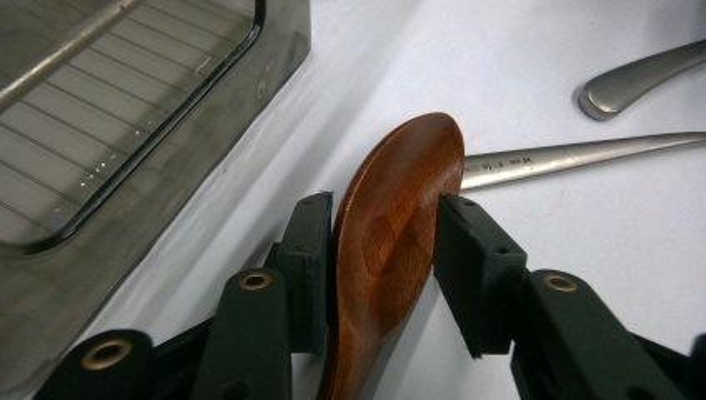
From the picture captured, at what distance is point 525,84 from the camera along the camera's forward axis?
0.152 meters

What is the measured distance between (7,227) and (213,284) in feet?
0.205

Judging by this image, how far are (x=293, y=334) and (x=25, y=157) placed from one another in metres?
0.116

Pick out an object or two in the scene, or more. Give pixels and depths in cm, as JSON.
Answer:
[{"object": "steel fork", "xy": [575, 154], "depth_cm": 13.4}, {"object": "wooden spoon", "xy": [392, 242], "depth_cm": 8.9}]

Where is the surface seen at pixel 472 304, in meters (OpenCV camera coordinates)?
(0.024, 0.021, 0.073)

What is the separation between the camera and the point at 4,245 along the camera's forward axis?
6.7cm

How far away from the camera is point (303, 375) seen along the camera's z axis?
0.091 m

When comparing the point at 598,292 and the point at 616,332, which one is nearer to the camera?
the point at 616,332

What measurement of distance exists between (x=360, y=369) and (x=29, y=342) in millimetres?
76

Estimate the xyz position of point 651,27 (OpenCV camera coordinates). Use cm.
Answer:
(14.6, -8.4, 17.5)

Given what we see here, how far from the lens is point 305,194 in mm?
122

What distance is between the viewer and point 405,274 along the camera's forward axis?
0.093 metres

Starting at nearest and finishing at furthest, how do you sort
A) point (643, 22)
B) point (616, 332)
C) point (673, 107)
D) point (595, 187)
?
1. point (616, 332)
2. point (595, 187)
3. point (673, 107)
4. point (643, 22)

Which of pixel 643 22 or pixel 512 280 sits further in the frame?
pixel 643 22

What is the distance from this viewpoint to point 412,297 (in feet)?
0.331

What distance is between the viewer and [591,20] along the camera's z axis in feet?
0.571

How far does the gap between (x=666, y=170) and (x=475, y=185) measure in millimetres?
78

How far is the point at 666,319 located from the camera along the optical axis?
112 mm
